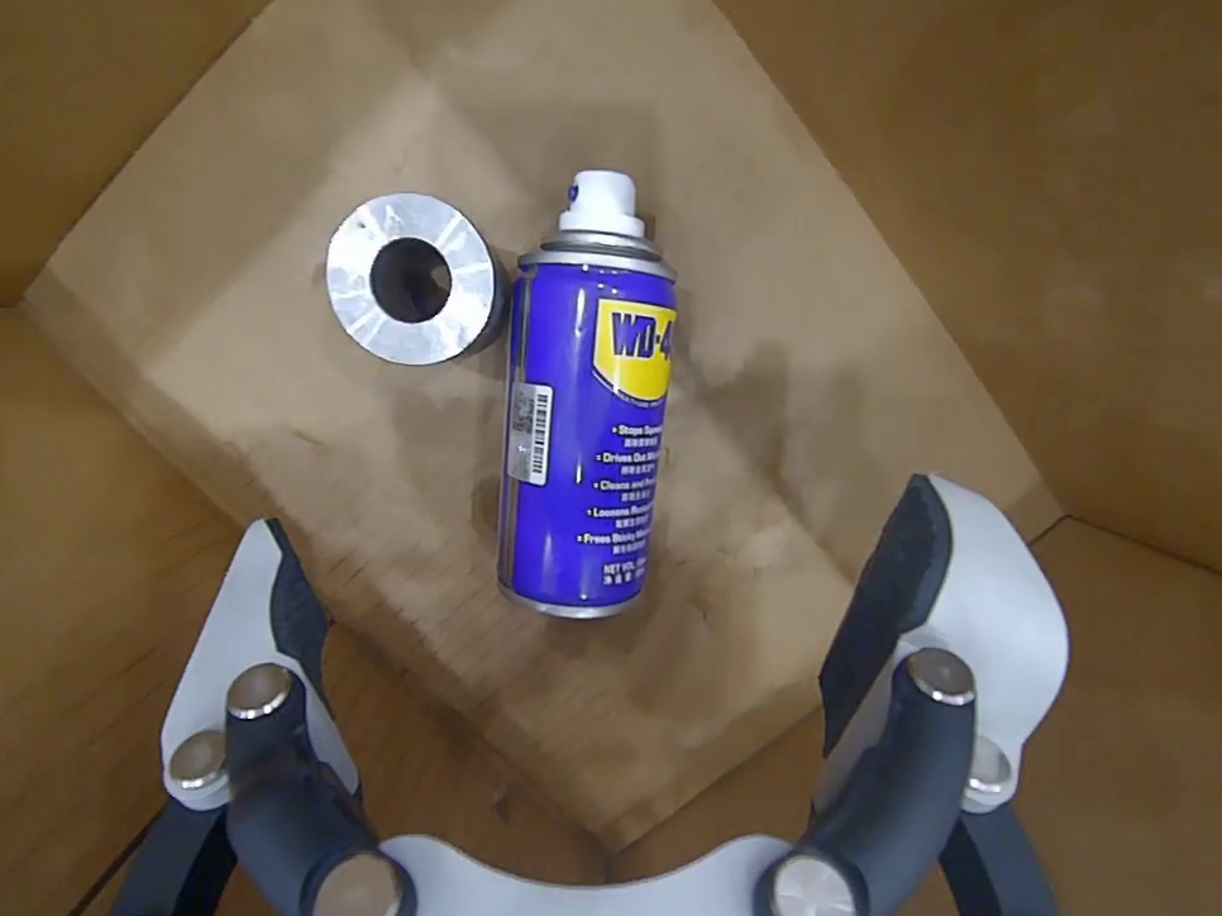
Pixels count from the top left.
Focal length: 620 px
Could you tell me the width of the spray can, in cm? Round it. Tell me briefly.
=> I'd put it at 4 centimetres.
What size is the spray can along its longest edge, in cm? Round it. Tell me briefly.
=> I'd put the spray can at 11 centimetres.
